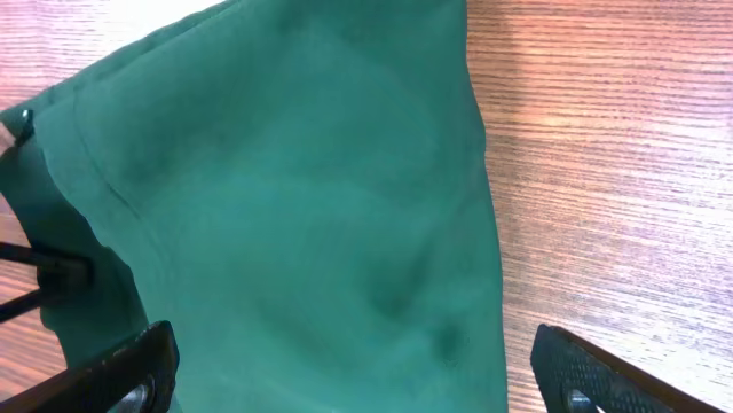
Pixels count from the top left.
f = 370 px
What's the camera's distance to the green cloth at column 260, row 147, in cm? Roughly is fine. Reply in plain English.
20 centimeters from the camera.
For alignment with the green cloth at column 260, row 147, would you move the gripper left or right? Reply in plain English.
Left, no doubt.
Give the up/down error between the gripper's forward axis and the green cloth at column 260, row 147, measured in the wrist camera view. (in cm) Roughly is fine. Reply in plain English.
The green cloth at column 260, row 147 is 2 centimeters up.
